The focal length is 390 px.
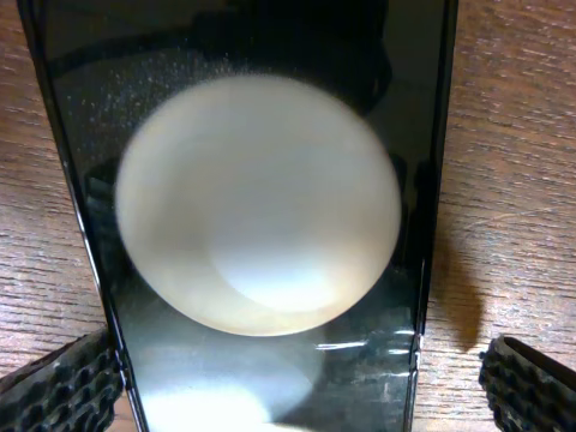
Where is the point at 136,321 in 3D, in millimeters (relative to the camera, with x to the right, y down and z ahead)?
(-36, 25, 94)

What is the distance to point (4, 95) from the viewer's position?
7.9 cm

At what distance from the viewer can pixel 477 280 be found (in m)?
0.092

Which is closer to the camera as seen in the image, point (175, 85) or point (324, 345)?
point (175, 85)

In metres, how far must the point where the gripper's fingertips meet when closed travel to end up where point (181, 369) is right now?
0.032

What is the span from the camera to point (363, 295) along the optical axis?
0.090 m

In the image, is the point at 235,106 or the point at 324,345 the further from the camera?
the point at 324,345

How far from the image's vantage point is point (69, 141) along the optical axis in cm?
7.9

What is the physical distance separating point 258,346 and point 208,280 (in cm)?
2.5

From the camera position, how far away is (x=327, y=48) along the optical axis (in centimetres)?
7.0

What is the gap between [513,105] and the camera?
0.254ft

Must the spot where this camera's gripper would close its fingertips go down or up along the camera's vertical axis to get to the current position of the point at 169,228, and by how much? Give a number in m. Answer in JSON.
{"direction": "up", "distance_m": 0.031}

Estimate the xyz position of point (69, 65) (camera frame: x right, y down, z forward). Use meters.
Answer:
(-0.040, -0.028, 0.074)

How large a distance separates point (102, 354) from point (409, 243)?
0.237ft

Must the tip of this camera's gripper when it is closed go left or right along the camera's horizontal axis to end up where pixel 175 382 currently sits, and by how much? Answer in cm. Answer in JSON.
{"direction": "left", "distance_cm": 3.4}

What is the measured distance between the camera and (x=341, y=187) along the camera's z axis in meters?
0.076

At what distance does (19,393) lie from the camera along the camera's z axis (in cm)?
6.5

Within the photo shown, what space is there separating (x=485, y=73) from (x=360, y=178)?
3.3 cm

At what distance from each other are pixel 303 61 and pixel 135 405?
3.75 inches

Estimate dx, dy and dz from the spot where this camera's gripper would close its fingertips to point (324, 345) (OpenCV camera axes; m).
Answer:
(0.004, -0.002, 0.001)

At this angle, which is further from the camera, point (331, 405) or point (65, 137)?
point (331, 405)

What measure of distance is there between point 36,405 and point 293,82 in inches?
2.82

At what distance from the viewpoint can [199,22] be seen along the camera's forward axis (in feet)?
0.229

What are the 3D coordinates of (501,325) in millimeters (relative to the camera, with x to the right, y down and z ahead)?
(55, 28, 97)
